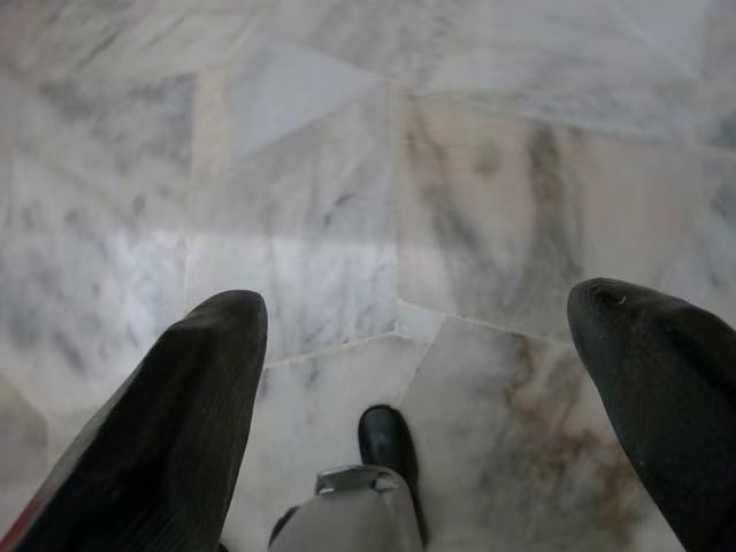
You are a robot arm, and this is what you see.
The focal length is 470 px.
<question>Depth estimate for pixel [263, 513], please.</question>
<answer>68.8 cm.</answer>
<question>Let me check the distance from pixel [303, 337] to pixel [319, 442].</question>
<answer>15.4 cm.</answer>
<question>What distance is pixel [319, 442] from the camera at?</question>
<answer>67.8 cm.</answer>
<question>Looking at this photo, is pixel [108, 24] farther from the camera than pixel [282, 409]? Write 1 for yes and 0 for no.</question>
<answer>1</answer>
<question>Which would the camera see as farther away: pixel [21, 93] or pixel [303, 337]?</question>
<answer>Pixel [21, 93].</answer>
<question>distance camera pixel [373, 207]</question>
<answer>70.3 cm.</answer>
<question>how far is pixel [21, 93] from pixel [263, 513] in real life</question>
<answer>86.4 cm.</answer>
